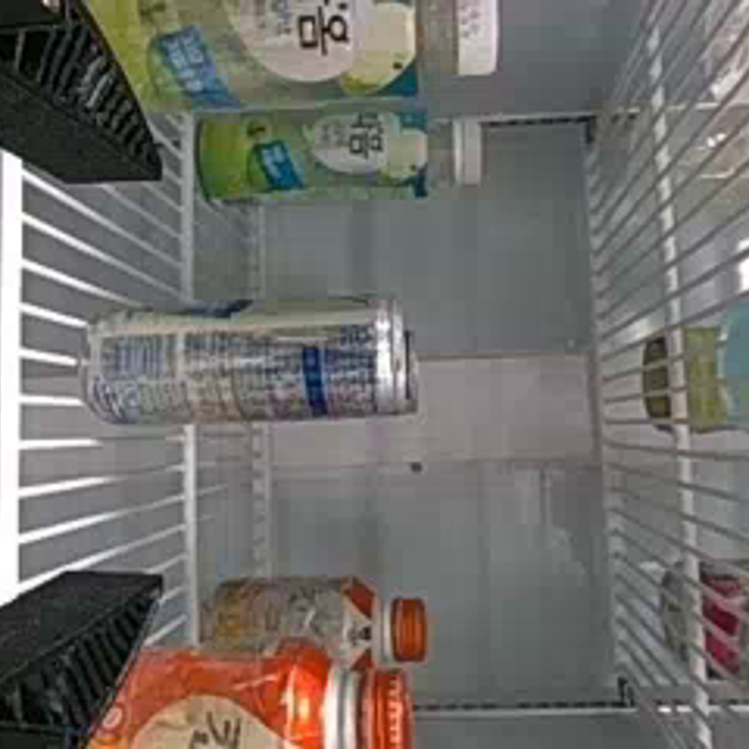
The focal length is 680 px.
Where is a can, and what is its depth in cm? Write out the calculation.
Position in the image: (244, 360)
Edge pixels: (246, 300), (250, 419)
Size in the image = √((250 - 246)² + (419 - 300)²) = 119 px
Physical size ≈ 5.1 cm
Distance = focal length × physical size / size in the image = 680 × 5.1 / 119 = 29.1 cm
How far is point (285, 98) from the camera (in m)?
0.292
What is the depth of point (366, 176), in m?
0.416
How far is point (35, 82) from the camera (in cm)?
12.7
